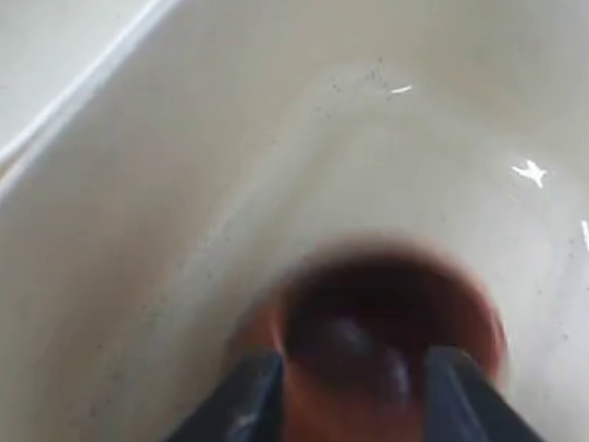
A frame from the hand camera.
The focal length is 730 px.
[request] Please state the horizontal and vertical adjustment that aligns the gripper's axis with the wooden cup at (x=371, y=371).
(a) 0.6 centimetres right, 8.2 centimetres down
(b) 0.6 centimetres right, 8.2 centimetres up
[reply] (a) 0.6 centimetres right, 8.2 centimetres down
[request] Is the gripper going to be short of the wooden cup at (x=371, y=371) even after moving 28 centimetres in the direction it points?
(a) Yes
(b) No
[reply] (b) No
